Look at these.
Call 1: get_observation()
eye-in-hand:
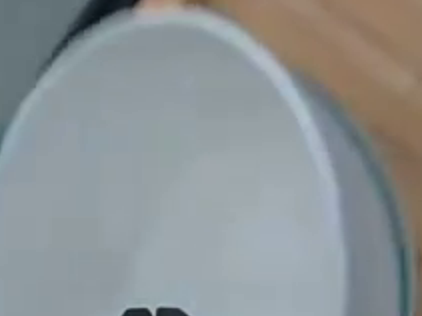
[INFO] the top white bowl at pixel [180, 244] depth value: 21.7 cm
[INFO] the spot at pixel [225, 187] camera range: 20.7 cm
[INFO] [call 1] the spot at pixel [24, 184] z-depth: 21.2 cm
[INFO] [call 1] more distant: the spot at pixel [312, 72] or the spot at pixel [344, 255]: the spot at pixel [312, 72]
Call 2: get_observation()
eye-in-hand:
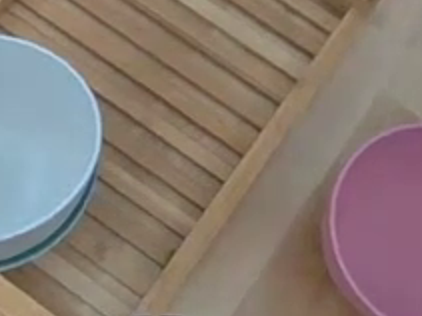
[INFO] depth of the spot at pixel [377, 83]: 56.3 cm
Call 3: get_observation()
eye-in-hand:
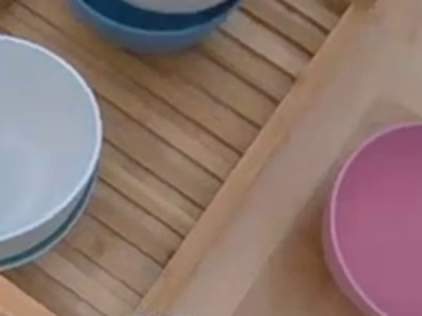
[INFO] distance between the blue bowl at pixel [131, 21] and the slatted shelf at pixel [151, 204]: 13.1 cm
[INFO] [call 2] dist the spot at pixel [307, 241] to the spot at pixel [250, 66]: 14.6 cm
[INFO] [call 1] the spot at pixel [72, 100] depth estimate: 19.8 cm
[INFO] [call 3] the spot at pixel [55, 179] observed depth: 40.0 cm
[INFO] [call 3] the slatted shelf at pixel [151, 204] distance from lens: 47.7 cm
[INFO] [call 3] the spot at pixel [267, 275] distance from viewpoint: 48.4 cm
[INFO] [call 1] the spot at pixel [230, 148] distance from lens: 20.0 cm
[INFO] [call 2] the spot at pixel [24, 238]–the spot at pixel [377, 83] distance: 33.6 cm
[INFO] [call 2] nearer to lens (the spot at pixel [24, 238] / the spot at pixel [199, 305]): the spot at pixel [24, 238]
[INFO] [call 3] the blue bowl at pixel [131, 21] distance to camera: 45.8 cm
